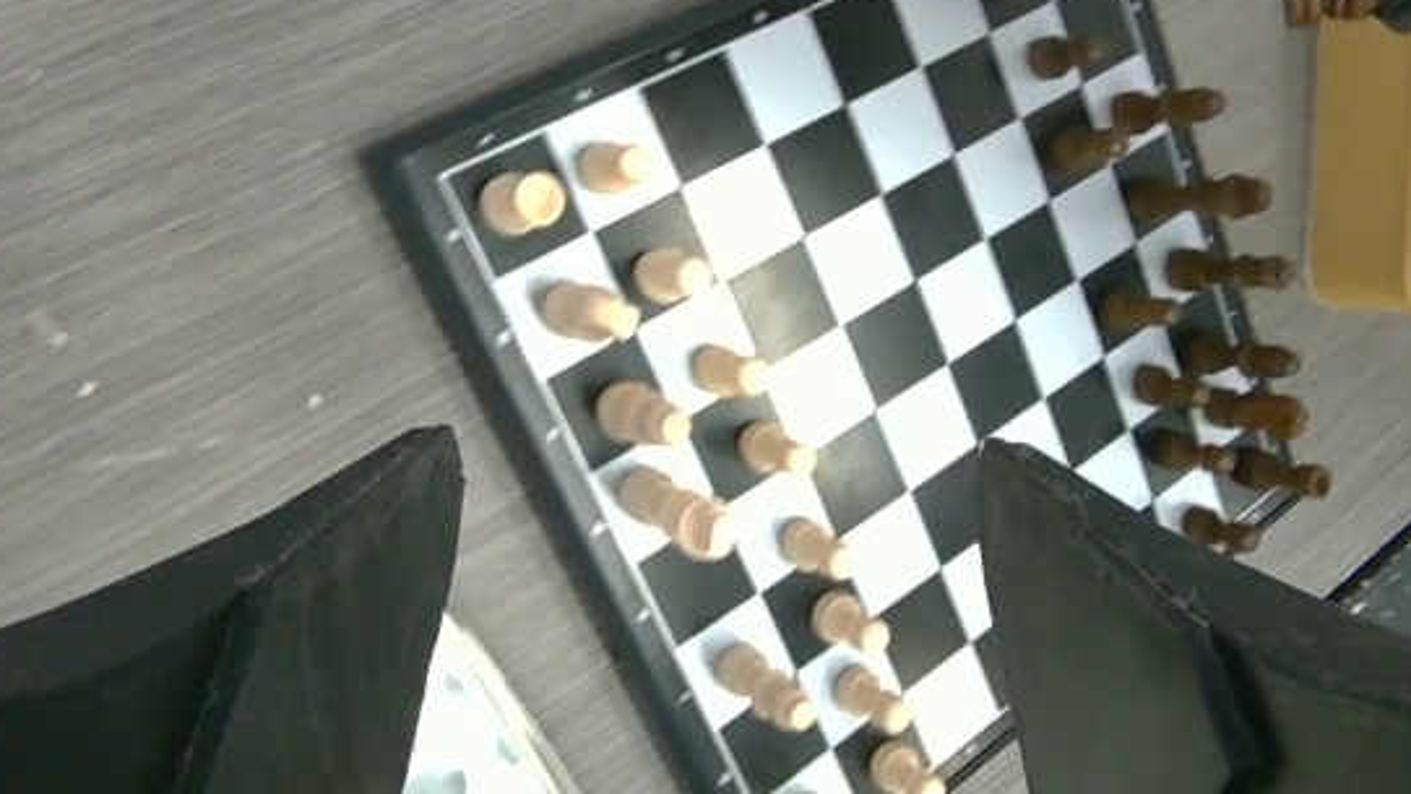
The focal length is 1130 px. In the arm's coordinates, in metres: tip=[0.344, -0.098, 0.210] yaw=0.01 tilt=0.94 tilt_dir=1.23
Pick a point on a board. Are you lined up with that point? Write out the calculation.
Board: pixel (844, 113)
Spot straight below the gripper: (433, 374)
Offset right in the image ≈ 0.127 m
Offset up in the image ≈ 0.081 m
Image right, in the arm's axes = (cos(yaw), sin(yaw)) = (cos(0.01), sin(0.01)) = (1.000, 0.010)
Image up, in the arm's axes = (-sin(yaw), cos(yaw)) = (-0.010, 1.000)
Move = offset right * image right + offset up * image up = 0.127 * (1.000, 0.010) + 0.081 * (-0.010, 1.000) = (0.126, 0.082) m
New position = tip + move = (0.344, -0.098) + (0.126, 0.082) = (0.470, -0.016) m
Length of the move = sqrt(0.126^2 + 0.082^2) = 0.150 m
Lined up (within 0.02 m)? 0.150 >= 0.02, so no
